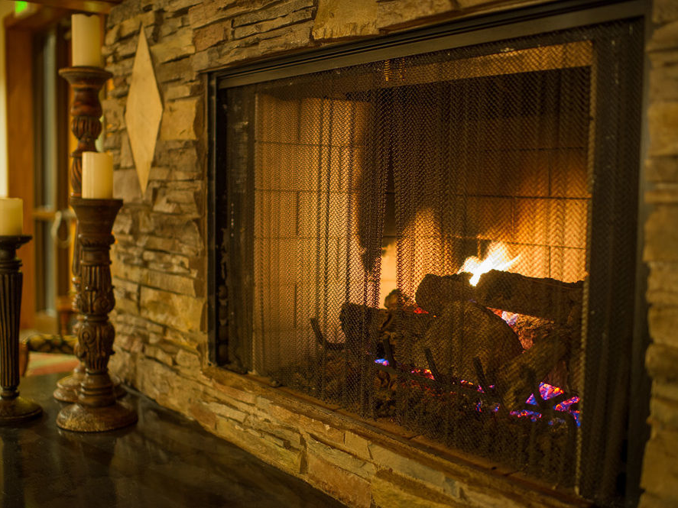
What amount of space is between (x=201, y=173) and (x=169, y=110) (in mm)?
361

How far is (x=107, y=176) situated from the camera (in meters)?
2.43

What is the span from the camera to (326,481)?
6.72 feet

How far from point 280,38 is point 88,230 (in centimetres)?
99

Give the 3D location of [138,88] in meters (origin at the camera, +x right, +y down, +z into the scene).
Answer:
(-0.87, -0.71, 2.92)

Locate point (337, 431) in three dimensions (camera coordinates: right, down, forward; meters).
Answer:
(0.00, 0.53, 2.00)

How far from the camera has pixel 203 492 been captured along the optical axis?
2016 mm

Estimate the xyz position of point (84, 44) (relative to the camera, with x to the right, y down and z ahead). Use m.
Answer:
(-0.99, -0.82, 2.64)

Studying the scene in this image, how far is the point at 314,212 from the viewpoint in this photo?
6.92 feet

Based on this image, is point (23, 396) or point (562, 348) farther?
point (23, 396)

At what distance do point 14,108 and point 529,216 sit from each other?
4601 millimetres

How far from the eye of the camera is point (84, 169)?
242 centimetres

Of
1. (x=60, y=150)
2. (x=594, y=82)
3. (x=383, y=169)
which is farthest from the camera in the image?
(x=60, y=150)

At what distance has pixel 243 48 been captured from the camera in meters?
2.29

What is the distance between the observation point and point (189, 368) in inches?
106

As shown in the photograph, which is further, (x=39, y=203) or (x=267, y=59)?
(x=39, y=203)

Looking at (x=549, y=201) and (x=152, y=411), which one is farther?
(x=152, y=411)

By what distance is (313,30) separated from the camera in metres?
2.00

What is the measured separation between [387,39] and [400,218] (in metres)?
0.49

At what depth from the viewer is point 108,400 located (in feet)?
8.49

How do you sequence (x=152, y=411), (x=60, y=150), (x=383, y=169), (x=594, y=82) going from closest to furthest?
(x=594, y=82) → (x=383, y=169) → (x=152, y=411) → (x=60, y=150)

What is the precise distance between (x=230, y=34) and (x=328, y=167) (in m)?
0.68

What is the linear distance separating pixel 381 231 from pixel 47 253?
4.11 meters
